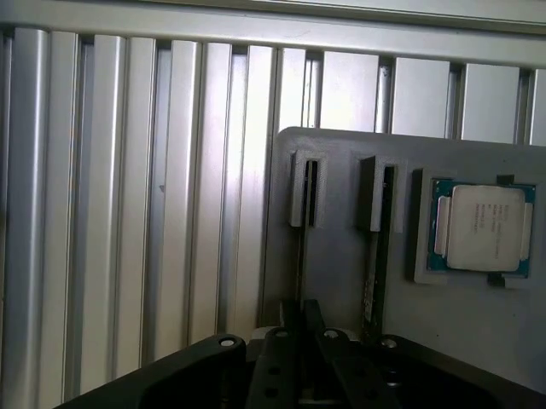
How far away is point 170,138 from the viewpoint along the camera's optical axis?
179 mm

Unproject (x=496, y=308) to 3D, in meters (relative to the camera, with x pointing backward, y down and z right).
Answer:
(-0.178, 0.054, 0.120)

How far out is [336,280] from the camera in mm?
175

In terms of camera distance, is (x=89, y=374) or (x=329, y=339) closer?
(x=329, y=339)

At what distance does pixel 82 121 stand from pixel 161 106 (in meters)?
0.043

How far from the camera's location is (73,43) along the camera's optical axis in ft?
0.573

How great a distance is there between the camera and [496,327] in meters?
0.179

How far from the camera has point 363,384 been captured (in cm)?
7.7

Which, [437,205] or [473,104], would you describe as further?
[473,104]

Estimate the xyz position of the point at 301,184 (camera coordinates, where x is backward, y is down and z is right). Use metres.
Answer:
(-0.152, -0.011, 0.013)

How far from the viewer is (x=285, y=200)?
174mm

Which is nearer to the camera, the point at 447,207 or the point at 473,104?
the point at 447,207

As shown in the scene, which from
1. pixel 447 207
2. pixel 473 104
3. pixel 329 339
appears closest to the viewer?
pixel 329 339

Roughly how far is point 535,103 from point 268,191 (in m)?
0.158

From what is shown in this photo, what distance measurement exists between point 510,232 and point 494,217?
0.011 meters

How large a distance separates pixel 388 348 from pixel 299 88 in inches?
5.35

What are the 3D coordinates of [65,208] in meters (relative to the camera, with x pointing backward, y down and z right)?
(-0.178, 0.000, -0.110)

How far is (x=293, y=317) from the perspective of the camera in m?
0.131

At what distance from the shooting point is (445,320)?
17.7 cm

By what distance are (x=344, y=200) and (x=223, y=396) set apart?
0.358 ft

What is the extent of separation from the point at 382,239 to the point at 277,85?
98mm

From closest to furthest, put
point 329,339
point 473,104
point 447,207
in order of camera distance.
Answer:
point 329,339
point 447,207
point 473,104

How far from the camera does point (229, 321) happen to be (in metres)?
0.185
